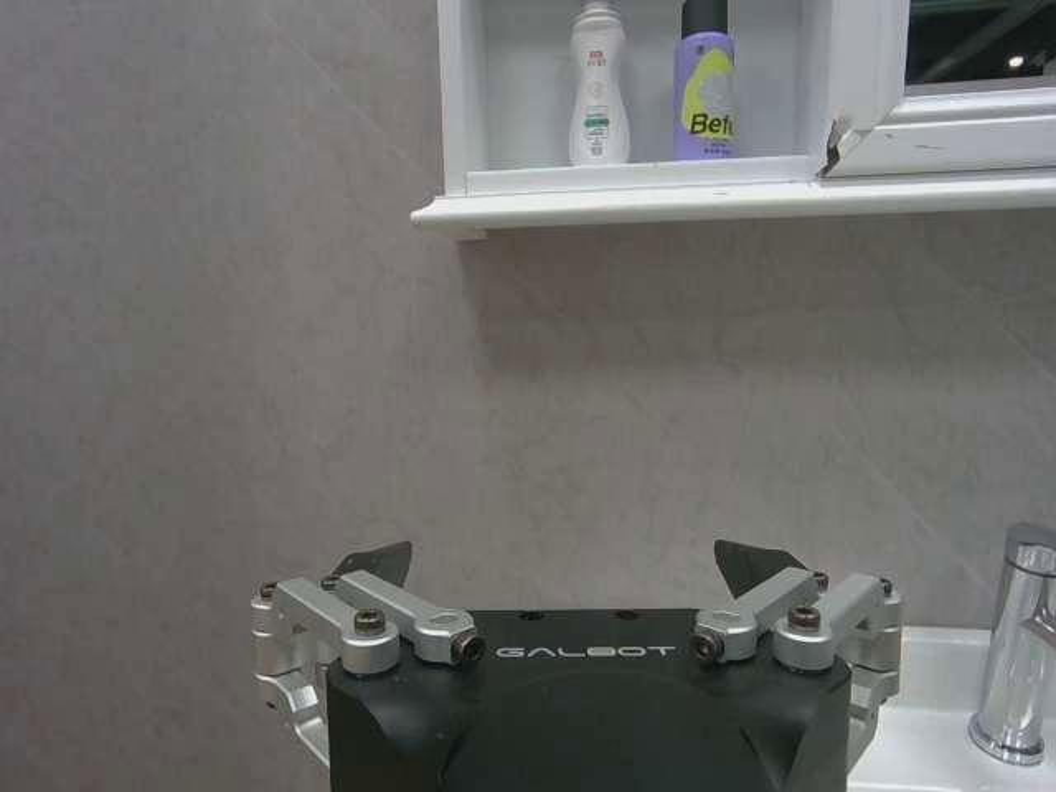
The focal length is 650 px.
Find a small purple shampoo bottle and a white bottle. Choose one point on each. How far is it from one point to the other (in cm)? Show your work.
Small purple shampoo bottle: pixel (705, 111), depth ~ 48.7 cm
White bottle: pixel (599, 141), depth ~ 51.2 cm
Gap across the image ~ 7.8 cm
Depth gap = 51.2 - 48.7 = 2.5 cm
Distance = sqrt(gap across the image**2 + depth gap**2) = sqrt(7.8**2 + 2.5**2) = 8.2 cm
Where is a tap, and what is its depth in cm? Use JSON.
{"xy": [1020, 664], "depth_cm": 50.9}
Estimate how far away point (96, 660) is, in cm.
74.2
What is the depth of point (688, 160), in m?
0.494
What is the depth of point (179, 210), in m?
0.640
